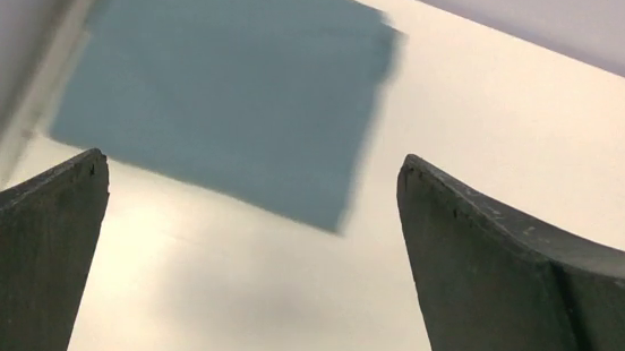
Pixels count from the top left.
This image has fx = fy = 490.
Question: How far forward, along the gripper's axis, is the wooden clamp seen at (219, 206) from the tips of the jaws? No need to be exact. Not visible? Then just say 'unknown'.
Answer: unknown

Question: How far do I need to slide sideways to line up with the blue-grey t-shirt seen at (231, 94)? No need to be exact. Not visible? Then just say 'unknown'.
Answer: Left 36 mm

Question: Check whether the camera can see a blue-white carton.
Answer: No

